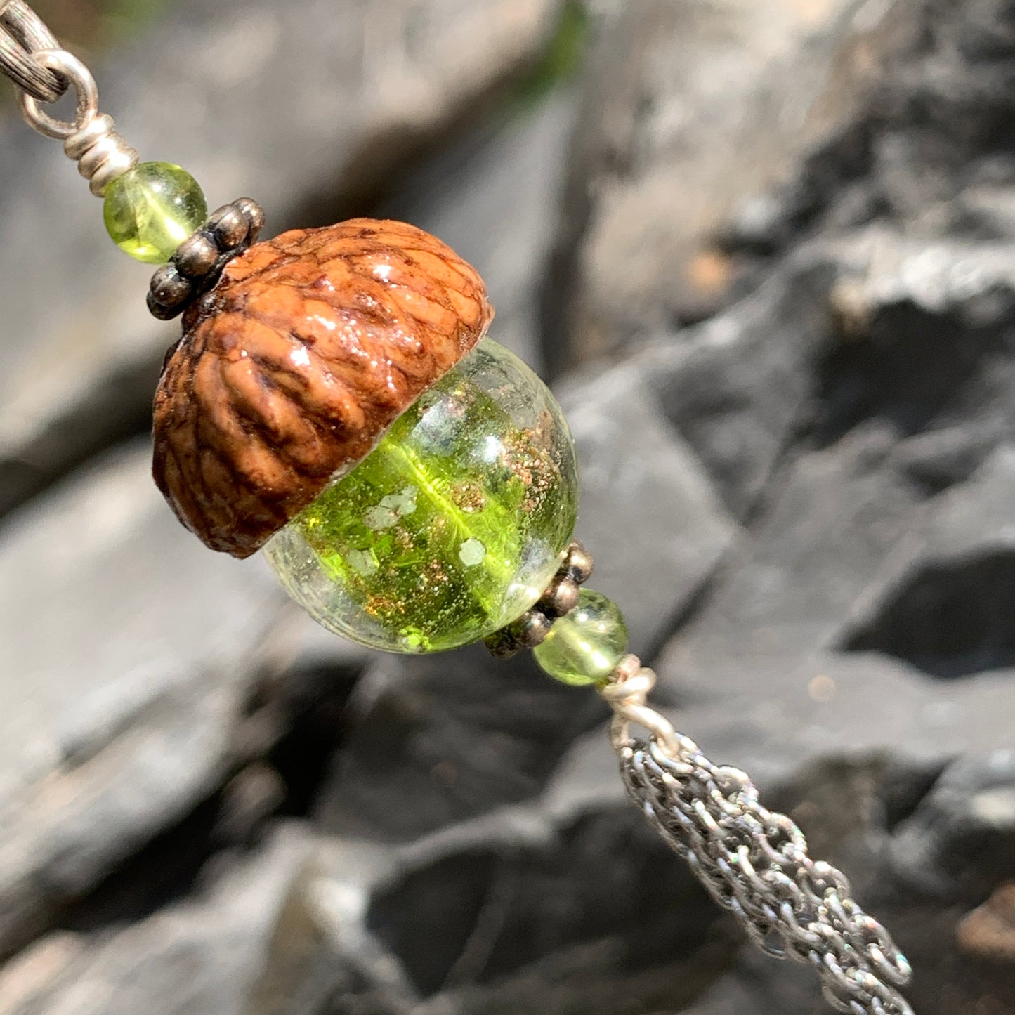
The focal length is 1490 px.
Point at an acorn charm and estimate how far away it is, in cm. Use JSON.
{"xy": [367, 435], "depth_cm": 6.0}
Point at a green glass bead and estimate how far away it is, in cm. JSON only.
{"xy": [440, 515], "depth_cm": 6.2}
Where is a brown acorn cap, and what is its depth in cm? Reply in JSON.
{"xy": [303, 371], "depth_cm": 6.0}
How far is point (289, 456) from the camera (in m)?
0.060
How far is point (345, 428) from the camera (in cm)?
6.0
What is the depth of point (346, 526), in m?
0.062
